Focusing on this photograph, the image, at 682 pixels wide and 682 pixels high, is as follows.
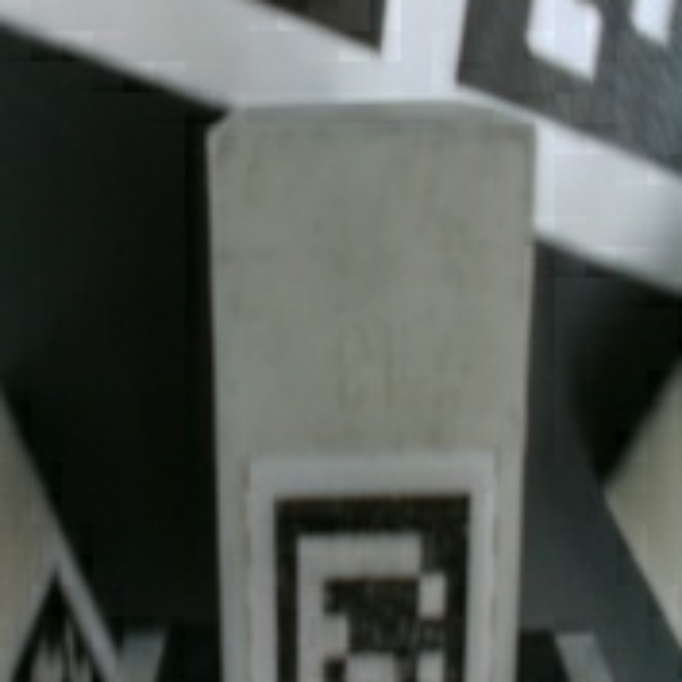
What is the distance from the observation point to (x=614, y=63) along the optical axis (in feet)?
0.358

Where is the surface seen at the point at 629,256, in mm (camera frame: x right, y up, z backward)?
(53, 9, -115)

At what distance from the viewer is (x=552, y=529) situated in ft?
0.400

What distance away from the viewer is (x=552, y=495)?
12.1cm

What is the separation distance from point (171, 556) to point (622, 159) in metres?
0.093

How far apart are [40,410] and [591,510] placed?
0.346 ft

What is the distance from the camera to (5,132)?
0.102 metres

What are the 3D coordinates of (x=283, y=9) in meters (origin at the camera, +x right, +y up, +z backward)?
(-0.010, 0.032, -0.103)

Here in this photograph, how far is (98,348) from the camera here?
109mm

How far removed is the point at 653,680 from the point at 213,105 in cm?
10.9

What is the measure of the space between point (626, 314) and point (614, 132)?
1.9 cm

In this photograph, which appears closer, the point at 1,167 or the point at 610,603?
the point at 1,167

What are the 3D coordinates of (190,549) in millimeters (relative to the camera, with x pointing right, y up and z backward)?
(-29, -22, -116)

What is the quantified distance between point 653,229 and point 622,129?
13 mm

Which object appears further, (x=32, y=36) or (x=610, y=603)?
(x=610, y=603)

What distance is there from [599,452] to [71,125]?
0.103 metres

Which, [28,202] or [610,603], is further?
[610,603]

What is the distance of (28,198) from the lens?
0.341ft

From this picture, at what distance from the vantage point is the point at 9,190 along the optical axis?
10.4 centimetres

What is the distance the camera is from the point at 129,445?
11.2 cm

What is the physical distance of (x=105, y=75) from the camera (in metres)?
0.102
